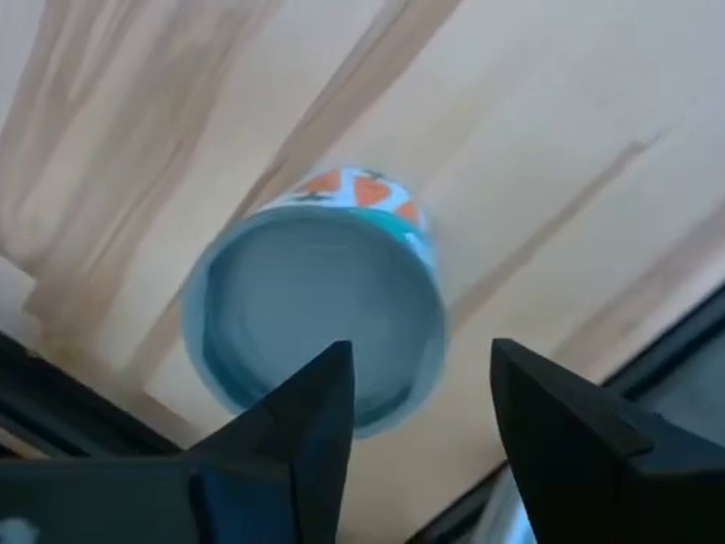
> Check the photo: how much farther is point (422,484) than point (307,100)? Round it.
6 centimeters
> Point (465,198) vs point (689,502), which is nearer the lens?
point (689,502)
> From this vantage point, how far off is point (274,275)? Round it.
12 centimeters
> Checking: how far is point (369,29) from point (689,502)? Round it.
14 centimeters
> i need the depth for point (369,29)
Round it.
14 centimeters
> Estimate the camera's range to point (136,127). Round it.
16 centimeters
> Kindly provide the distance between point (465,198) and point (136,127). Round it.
11 centimeters
